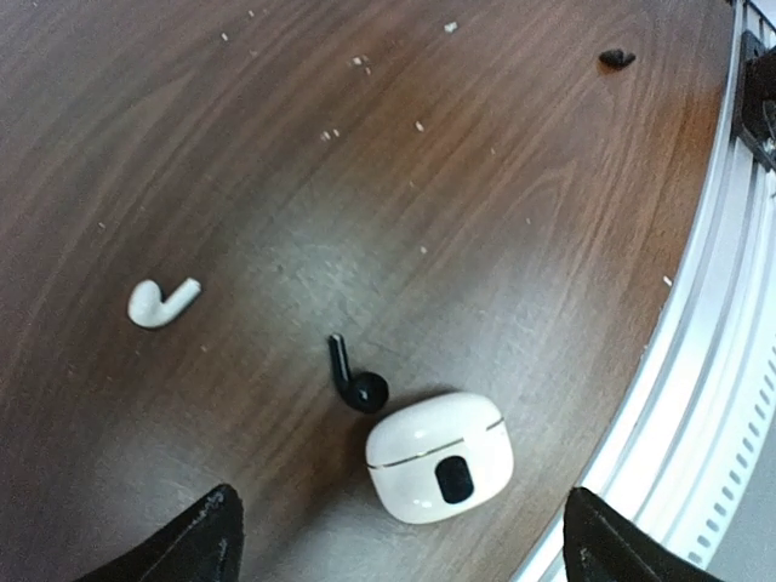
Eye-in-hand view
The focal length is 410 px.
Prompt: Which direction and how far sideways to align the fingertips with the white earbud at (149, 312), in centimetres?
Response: From here, 9.9 cm to the left.

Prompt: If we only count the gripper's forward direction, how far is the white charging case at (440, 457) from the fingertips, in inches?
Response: 1.5 in more.

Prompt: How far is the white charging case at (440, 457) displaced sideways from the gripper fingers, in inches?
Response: About 0.5 in to the right, I think.

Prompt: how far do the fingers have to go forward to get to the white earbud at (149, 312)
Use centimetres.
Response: 6.2 cm in the pointing direction.

